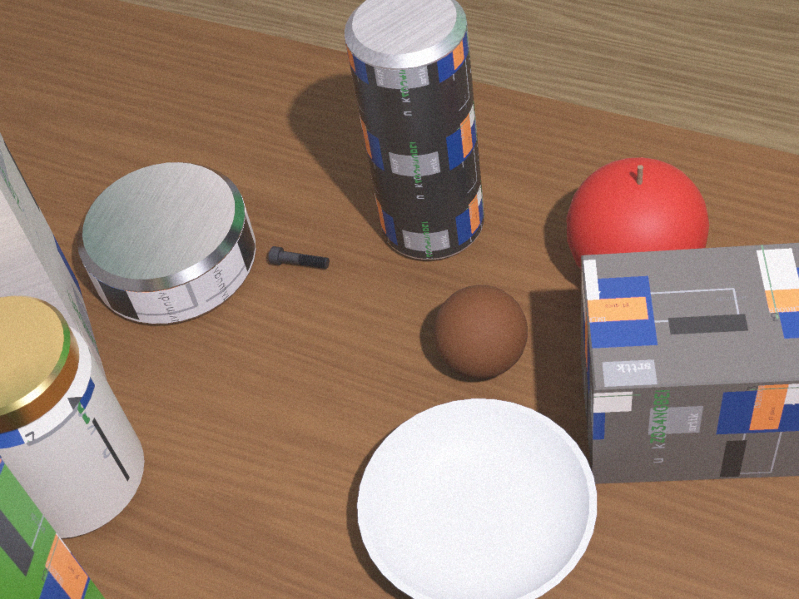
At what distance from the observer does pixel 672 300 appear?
48.2 cm

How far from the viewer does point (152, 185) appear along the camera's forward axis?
0.61m

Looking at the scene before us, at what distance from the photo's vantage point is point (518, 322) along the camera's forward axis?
53.6 cm

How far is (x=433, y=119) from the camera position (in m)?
0.53

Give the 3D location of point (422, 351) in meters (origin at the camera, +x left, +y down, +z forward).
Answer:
(-0.011, 0.025, 0.573)

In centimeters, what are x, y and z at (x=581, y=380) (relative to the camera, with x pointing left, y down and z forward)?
(-8.3, 3.7, 55.3)

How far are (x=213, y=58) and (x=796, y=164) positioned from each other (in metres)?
0.34

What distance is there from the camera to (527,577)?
1.605ft

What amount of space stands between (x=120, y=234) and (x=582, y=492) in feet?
0.85

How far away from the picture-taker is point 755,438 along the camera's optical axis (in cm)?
48.7

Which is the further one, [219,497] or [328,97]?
[328,97]

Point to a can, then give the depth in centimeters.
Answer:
(167, 243), 58.7 centimeters

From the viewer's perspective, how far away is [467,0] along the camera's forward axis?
195.6cm

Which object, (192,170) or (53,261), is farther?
(192,170)

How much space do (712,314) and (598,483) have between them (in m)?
0.09

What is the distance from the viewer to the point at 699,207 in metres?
0.55

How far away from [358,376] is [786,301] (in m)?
0.20

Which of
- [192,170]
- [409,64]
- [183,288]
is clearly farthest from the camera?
[192,170]
